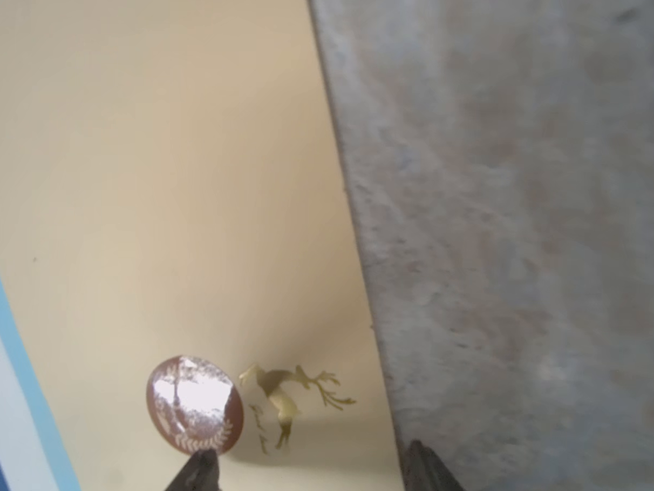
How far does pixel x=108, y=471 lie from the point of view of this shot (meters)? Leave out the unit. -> 0.129
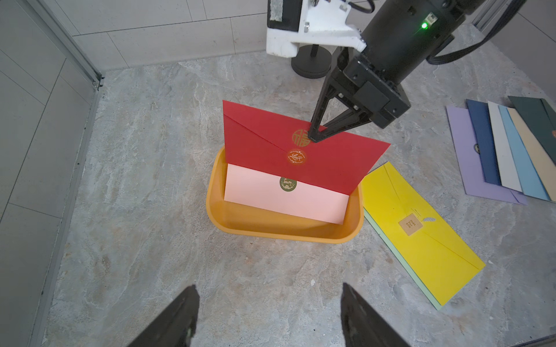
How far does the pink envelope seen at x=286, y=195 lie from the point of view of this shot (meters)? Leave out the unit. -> 0.344
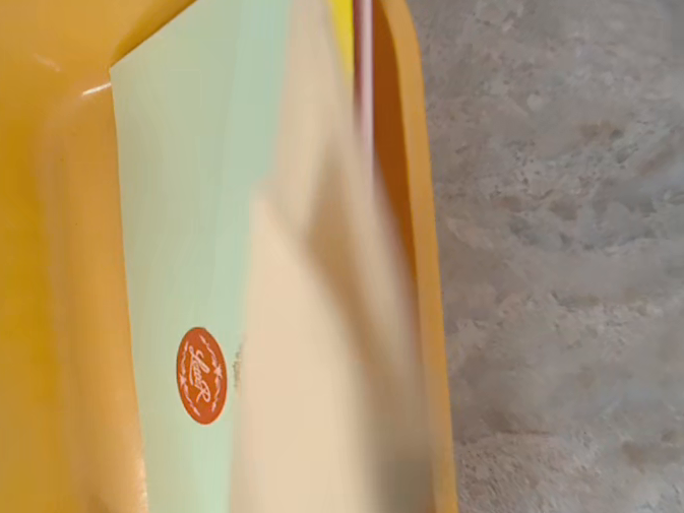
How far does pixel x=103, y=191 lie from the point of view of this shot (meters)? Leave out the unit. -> 0.270
